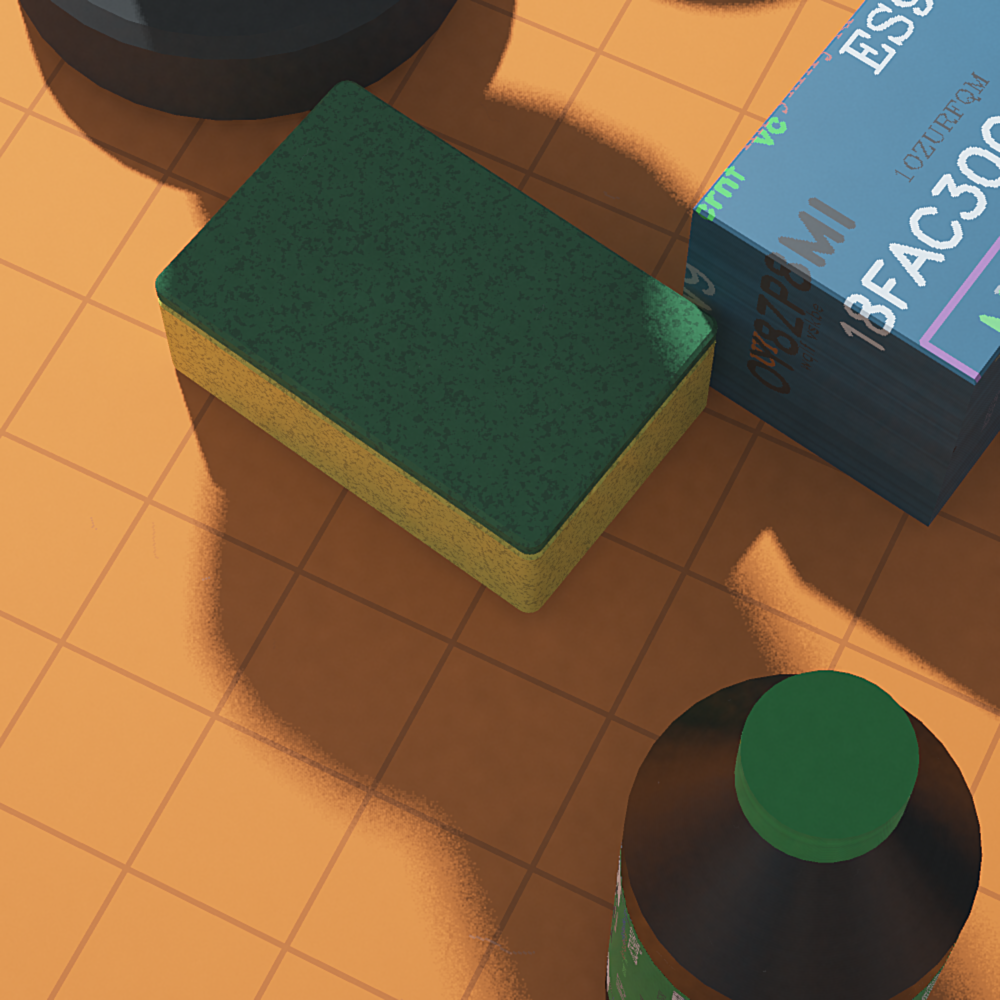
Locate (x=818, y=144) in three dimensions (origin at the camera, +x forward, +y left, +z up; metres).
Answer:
(0.616, -0.070, 0.078)

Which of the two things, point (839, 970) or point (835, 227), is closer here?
point (839, 970)

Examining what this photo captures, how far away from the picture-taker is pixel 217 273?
642mm

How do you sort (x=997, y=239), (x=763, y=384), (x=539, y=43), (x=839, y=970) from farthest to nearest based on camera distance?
(x=539, y=43) > (x=763, y=384) > (x=997, y=239) > (x=839, y=970)

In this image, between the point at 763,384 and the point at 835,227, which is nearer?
the point at 835,227

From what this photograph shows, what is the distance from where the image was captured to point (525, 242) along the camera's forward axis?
2.116 ft

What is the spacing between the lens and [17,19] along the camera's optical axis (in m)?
0.72

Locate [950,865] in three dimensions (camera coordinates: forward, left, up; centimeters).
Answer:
(50.1, -8.1, -6.5)

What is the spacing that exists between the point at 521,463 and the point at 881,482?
9.1 cm

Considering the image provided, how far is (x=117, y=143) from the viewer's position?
70.3cm

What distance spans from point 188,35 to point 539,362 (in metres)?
0.12

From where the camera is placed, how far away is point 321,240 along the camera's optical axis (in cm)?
64.5

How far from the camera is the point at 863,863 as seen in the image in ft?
1.58

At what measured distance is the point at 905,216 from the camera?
0.61 metres

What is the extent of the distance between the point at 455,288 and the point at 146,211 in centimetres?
9.8

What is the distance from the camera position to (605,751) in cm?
63.5

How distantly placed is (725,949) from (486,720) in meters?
0.15

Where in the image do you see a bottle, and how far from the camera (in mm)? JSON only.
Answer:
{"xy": [793, 850], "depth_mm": 474}
